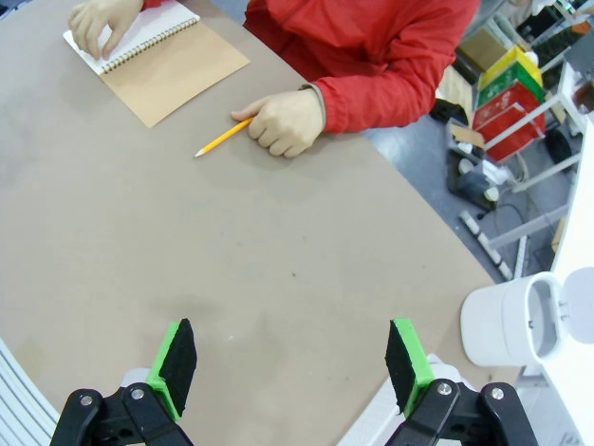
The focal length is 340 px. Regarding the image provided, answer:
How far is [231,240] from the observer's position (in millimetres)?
428

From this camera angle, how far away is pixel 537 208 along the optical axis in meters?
2.054

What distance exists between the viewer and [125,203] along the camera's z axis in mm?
399

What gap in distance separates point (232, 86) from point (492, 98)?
2148mm

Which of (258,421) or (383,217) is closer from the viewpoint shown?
(258,421)

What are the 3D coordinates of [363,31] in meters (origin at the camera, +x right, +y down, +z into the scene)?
(0.114, -0.329, 0.524)

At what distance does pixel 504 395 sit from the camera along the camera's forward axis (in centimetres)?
7.9

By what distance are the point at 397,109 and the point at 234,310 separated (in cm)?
39.1

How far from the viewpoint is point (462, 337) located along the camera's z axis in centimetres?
48.4

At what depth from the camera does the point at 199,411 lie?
35.1 cm

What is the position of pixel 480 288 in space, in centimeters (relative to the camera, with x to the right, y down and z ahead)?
(31.8, 11.1, 53.2)

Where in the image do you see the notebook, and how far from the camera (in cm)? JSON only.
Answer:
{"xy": [169, 67], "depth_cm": 47.6}

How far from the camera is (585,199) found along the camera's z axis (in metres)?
0.787

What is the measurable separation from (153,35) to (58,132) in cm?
22.5

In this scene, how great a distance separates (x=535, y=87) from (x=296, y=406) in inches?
95.25

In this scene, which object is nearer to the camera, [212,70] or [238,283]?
[238,283]

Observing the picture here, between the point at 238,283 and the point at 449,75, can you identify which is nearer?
the point at 238,283

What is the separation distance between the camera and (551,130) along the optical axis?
237.6 cm
